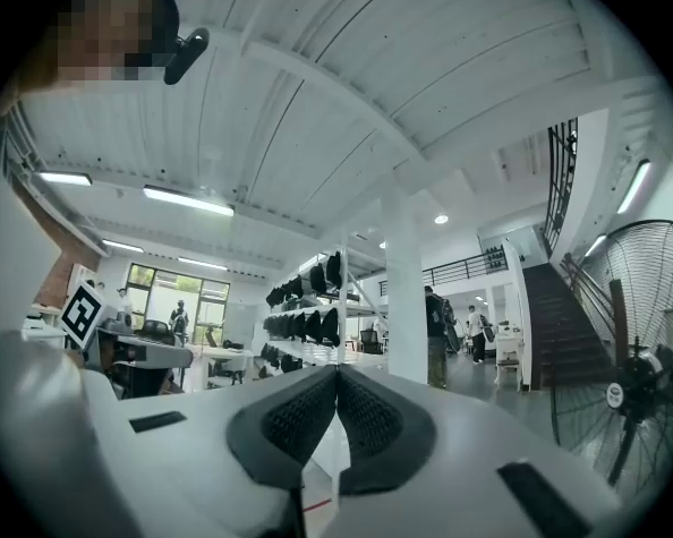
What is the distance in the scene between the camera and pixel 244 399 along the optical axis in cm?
6.3

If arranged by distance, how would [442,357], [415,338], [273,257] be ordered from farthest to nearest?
1. [273,257]
2. [442,357]
3. [415,338]

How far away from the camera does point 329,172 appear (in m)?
1.727

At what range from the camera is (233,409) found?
0.054 metres

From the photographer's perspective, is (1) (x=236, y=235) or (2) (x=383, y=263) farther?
(1) (x=236, y=235)

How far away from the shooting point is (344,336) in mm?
1058

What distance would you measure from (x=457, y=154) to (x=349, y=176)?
43.05 inches

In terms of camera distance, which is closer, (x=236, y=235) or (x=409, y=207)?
(x=409, y=207)

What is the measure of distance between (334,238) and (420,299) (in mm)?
1565

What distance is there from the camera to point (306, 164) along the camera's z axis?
1.629 metres

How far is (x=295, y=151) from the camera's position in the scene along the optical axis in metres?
1.469

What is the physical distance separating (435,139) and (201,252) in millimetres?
4356

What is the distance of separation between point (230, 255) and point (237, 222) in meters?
1.279

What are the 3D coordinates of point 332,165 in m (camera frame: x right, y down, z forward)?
(-0.045, -1.085, 1.645)

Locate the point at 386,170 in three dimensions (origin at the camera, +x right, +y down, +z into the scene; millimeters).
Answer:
(535, -1067, 1657)

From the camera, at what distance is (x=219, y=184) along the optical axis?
1.773 metres

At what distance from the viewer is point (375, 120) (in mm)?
1028

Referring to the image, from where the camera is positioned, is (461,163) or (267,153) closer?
(461,163)

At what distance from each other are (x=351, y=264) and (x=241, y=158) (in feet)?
5.216

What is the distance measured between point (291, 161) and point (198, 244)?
3.016m

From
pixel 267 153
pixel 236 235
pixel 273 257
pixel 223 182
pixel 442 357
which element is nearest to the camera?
pixel 267 153

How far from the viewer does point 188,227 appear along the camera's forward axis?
8.488 ft

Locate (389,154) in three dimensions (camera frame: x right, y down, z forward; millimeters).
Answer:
(512, -1136, 1471)
